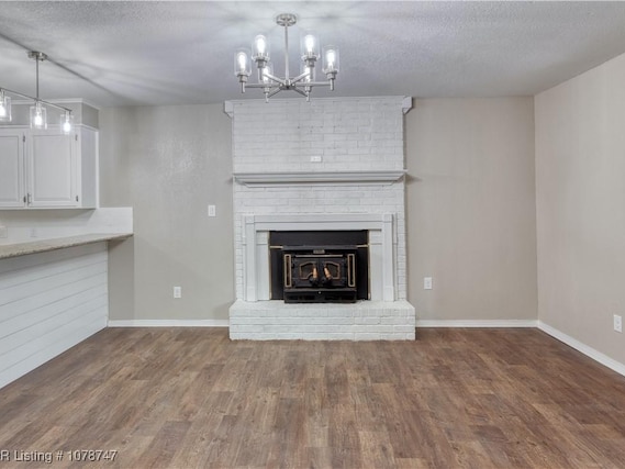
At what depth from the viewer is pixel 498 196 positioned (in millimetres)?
4171

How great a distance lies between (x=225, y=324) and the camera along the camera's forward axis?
13.9ft

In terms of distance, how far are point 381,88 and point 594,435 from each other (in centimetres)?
297

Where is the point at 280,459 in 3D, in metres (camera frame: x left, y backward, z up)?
(0.15, -1.97, -1.07)

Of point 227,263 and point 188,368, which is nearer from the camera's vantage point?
point 188,368

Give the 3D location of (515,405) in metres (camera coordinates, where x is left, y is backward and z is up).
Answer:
(-1.21, -2.53, -1.03)

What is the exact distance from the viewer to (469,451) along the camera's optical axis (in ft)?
6.74

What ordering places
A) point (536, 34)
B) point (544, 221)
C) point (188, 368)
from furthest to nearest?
1. point (544, 221)
2. point (188, 368)
3. point (536, 34)

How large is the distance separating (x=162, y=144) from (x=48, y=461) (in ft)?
9.96

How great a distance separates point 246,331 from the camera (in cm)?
378

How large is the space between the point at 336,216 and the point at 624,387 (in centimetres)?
252

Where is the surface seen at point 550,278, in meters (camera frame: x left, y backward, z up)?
(-2.23, -3.96, -0.41)

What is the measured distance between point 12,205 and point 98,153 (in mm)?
932

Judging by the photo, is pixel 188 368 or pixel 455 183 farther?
pixel 455 183

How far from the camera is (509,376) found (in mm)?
2979

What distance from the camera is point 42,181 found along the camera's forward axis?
12.8 feet

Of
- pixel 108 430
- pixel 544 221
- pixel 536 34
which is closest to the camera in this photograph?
pixel 108 430

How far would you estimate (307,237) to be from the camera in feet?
13.7

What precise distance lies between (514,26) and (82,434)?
3378mm

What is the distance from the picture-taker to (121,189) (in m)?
4.21

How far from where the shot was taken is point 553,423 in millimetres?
2325

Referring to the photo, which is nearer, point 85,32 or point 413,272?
point 85,32

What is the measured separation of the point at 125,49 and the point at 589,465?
11.4ft
